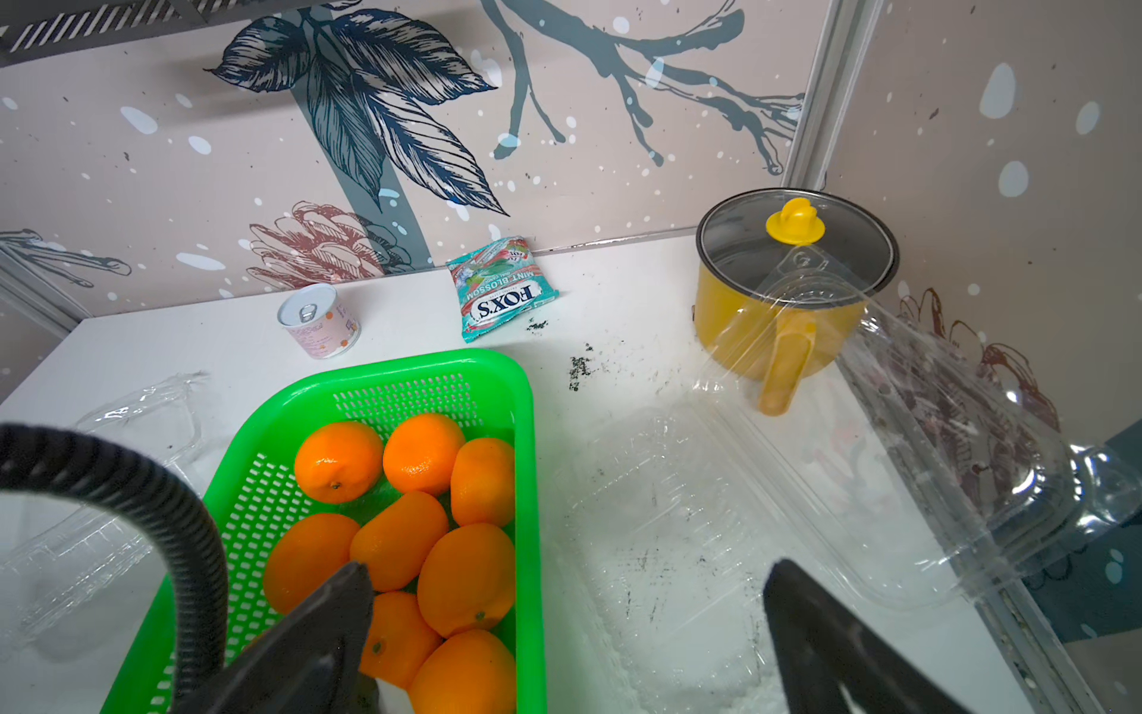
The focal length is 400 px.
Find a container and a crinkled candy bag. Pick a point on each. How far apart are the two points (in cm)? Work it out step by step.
Container: pixel (767, 221), depth: about 38.5 cm
Crinkled candy bag: pixel (497, 276), depth: about 54.8 cm
Difference across the image: about 28.9 cm
Depth difference = 54.8 - 38.5 = 16.3 cm
Total distance = sqrt(difference across the image^2 + depth difference^2) = sqrt(28.9^2 + 16.3^2) = 33.2 cm
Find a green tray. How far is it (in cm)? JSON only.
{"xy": [470, 385], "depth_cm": 39.3}
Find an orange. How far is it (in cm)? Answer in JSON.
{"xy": [466, 586], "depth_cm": 27.9}
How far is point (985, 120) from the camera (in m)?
0.31
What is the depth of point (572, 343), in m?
0.51
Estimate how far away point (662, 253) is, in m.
0.59
